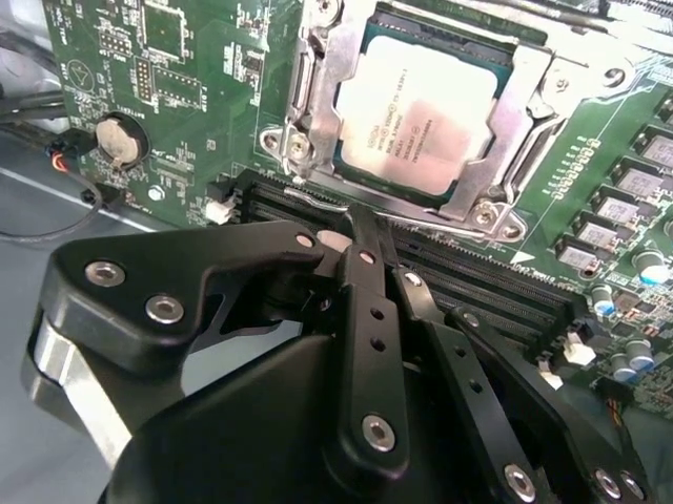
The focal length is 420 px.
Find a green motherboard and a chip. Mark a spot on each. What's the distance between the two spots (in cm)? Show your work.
Green motherboard: at (200, 70), depth: about 15.0 cm
Chip: at (412, 130), depth: about 13.2 cm
Difference in the image plane: about 7.9 cm
Depth difference = 15.0 - 13.2 = 1.8 cm
Total distance = sqrt(difference in the image plane^2 + depth difference^2) = sqrt(7.9^2 + 1.8^2) = 8.1 cm
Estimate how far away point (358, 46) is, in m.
0.122
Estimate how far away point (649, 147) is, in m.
0.115
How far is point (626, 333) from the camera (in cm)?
16.3
